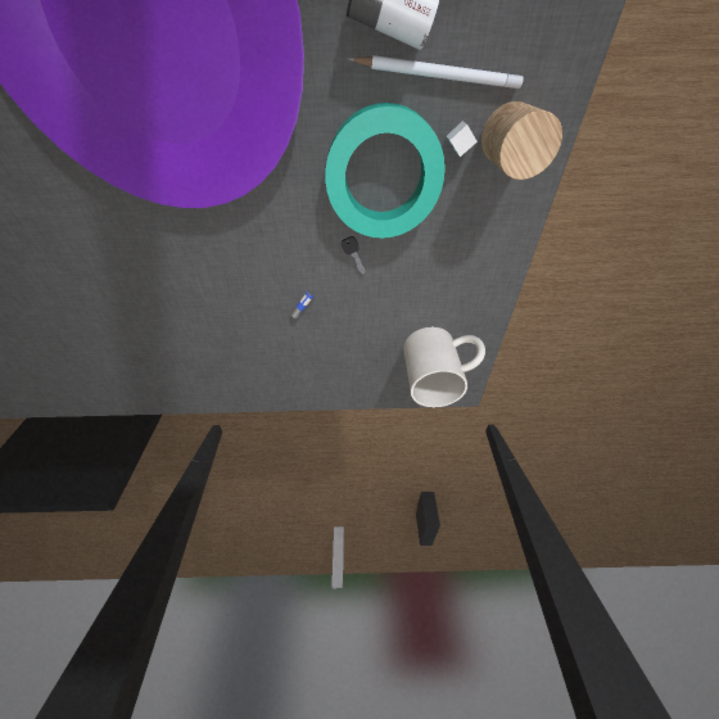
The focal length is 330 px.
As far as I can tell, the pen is 27.7 cm from the camera.
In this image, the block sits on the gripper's right.
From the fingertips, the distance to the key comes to 31.4 cm.
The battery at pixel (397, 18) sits 29.7 cm from the gripper's fingertips.
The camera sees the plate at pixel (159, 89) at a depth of 28.6 cm.
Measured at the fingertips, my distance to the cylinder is 28.7 cm.
